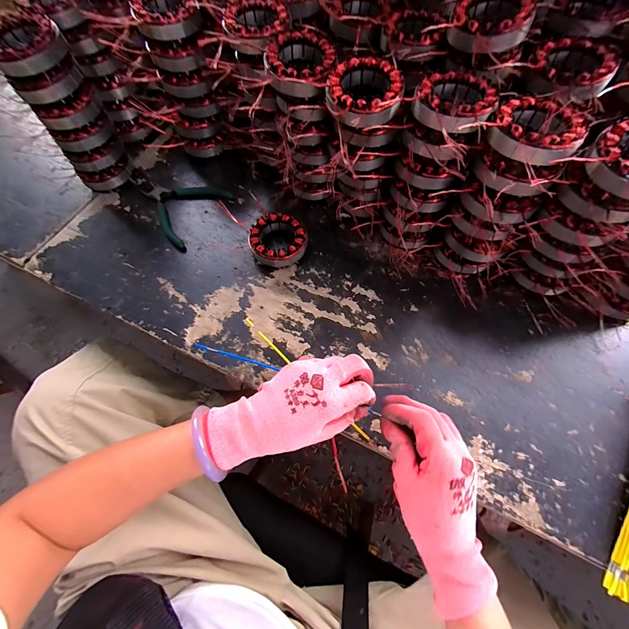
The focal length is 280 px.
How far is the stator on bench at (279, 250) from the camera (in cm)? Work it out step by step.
Endpoints: (248, 239), (307, 239)
Physical size ≈ 9.4 cm
Size in the image = 307 − 248 = 59 px
Distance from the camera = focal length × physical size ÷ size in the image = 280 × 9.4 ÷ 59 = 44.6 cm
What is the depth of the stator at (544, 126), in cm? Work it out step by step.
Endpoints: (486, 130), (588, 130)
Physical size ≈ 10.6 cm
Size in the image = 588 − 486 = 102 px
Distance from the camera = focal length × physical size ÷ size in the image = 280 × 10.6 ÷ 102 = 29.1 cm
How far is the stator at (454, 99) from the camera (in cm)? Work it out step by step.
Endpoints: (411, 103), (498, 103)
Physical size ≈ 9.6 cm
Size in the image = 498 − 411 = 87 px
Distance from the camera = focal length × physical size ÷ size in the image = 280 × 9.6 ÷ 87 = 30.9 cm
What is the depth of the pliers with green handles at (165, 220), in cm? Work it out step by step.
Endpoints: (131, 172), (233, 200)
Physical size ≈ 18.4 cm
Size in the image = √((233 − 131)² + (200 − 172)²) = 106 px
Distance from the camera = focal length × physical size ÷ size in the image = 280 × 18.4 ÷ 106 = 48.6 cm
